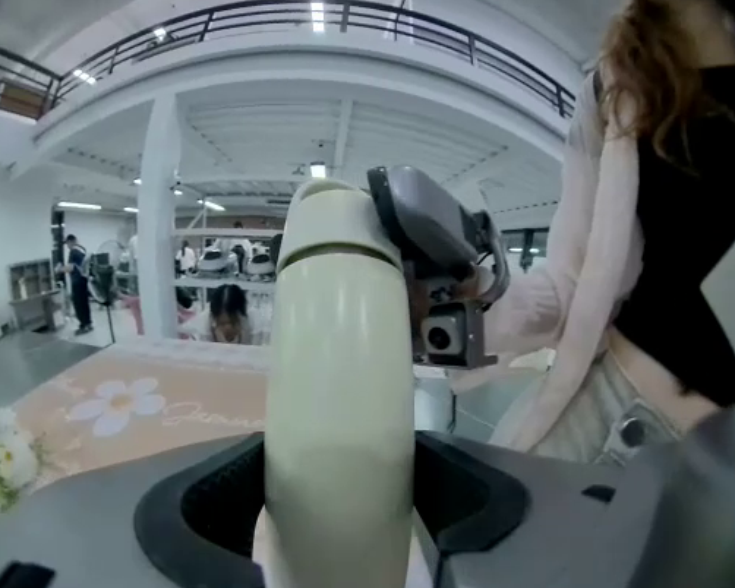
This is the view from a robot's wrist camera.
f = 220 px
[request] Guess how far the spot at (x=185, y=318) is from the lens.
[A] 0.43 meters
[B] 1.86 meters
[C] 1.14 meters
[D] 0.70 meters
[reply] B
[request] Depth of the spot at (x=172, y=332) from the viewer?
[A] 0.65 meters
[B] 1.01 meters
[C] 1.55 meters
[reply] C
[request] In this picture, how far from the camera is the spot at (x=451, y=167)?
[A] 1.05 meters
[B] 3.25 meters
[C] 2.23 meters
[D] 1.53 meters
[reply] B
